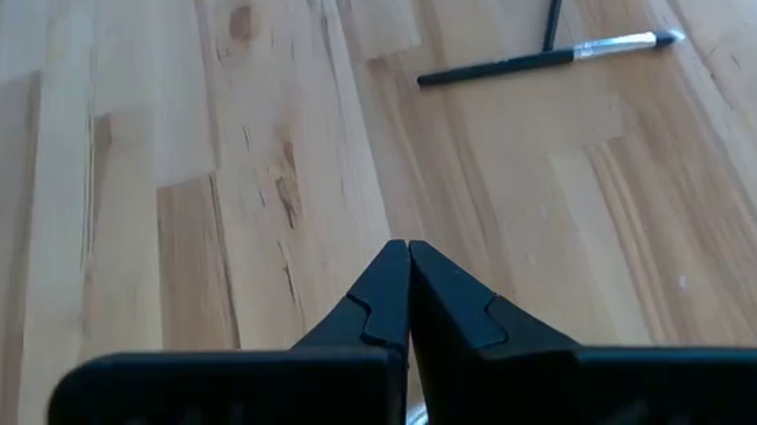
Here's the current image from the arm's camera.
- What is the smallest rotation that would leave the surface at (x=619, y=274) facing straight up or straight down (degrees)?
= 0
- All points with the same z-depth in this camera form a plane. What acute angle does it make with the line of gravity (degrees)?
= 72
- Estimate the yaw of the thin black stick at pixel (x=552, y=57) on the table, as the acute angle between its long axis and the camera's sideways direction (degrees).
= 5
